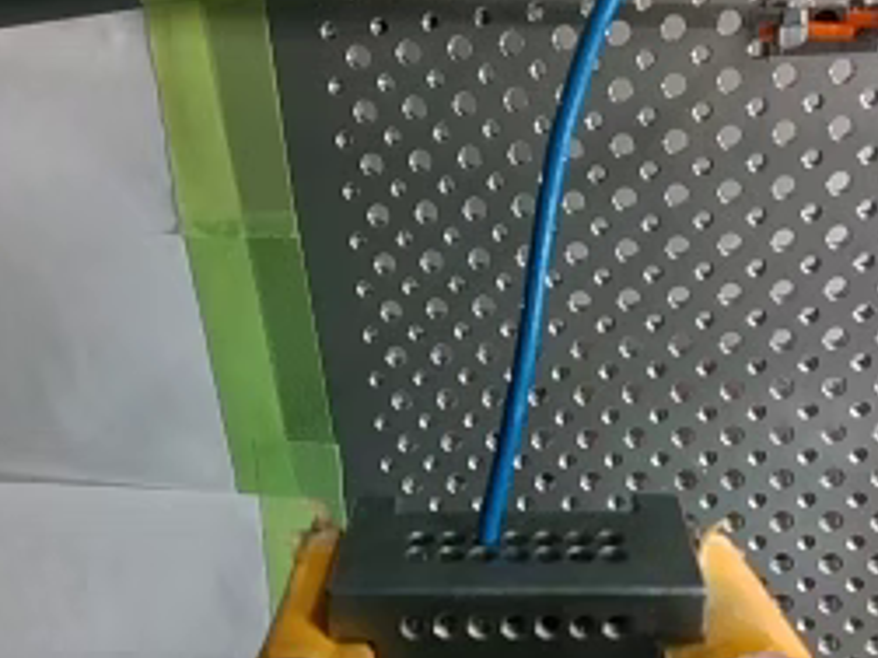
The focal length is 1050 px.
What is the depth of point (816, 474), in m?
0.440
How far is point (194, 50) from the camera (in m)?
0.415
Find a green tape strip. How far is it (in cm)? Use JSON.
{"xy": [208, 22], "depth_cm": 41.1}
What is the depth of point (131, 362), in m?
0.470
